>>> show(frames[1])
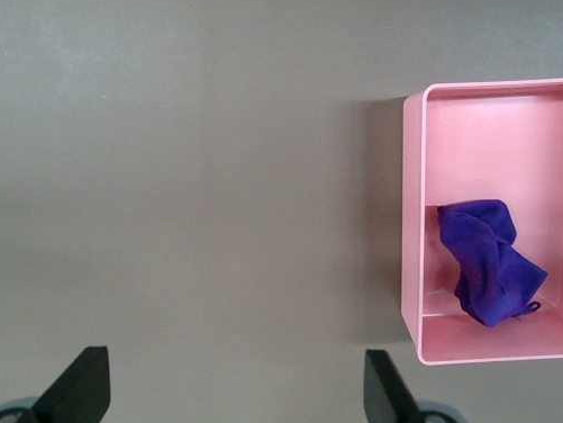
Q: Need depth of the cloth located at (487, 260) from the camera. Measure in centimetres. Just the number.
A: 54.9
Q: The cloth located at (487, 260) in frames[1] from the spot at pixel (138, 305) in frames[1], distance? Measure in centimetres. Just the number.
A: 46.3
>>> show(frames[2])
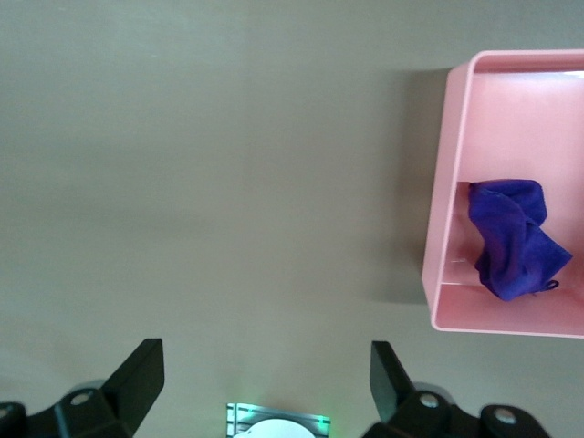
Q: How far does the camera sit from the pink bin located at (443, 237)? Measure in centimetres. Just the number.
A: 41.7
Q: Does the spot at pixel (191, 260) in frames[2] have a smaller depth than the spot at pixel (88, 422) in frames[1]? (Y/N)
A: N
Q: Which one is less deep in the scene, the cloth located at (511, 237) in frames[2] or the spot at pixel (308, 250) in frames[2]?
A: cloth located at (511, 237) in frames[2]
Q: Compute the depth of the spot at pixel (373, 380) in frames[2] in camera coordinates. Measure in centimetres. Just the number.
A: 14.3
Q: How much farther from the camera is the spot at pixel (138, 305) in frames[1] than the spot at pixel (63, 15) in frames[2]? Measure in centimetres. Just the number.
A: 14.8
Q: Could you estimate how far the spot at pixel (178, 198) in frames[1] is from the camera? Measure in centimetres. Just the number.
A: 56.6
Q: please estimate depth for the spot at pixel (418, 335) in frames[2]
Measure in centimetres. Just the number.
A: 56.8
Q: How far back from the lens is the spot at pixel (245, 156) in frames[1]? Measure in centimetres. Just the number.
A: 55.6
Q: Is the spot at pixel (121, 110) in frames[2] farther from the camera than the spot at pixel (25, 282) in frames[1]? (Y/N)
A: N
